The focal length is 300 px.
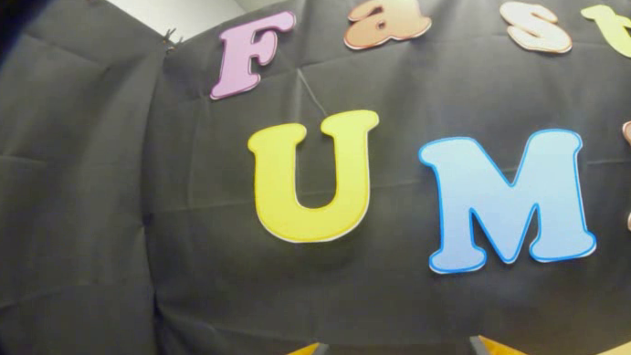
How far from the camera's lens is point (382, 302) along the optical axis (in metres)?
0.50

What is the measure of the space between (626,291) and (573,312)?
0.473ft

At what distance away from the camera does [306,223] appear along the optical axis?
22.35 inches

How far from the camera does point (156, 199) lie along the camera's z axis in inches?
28.86

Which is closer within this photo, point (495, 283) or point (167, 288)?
point (495, 283)

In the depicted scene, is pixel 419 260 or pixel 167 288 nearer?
pixel 419 260

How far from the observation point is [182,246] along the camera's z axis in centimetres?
68.2

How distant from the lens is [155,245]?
0.71m

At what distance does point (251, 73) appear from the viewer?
0.69 metres

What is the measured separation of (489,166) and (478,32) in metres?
0.37

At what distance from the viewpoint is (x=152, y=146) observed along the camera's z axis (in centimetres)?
77.7

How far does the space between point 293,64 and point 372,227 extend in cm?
46.4

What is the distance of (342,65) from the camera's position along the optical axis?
2.000 feet

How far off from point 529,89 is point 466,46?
0.566 ft

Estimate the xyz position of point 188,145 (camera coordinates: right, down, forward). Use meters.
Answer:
(-0.341, -0.102, 0.722)

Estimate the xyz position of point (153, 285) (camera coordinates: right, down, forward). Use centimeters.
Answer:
(-49.5, 31.7, 70.5)

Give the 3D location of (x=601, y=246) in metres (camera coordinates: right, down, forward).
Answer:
(0.551, 0.140, 0.351)

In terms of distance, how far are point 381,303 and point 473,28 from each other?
0.70m

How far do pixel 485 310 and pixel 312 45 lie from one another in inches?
29.98

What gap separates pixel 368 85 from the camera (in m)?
0.58

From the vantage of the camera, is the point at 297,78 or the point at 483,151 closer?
the point at 483,151
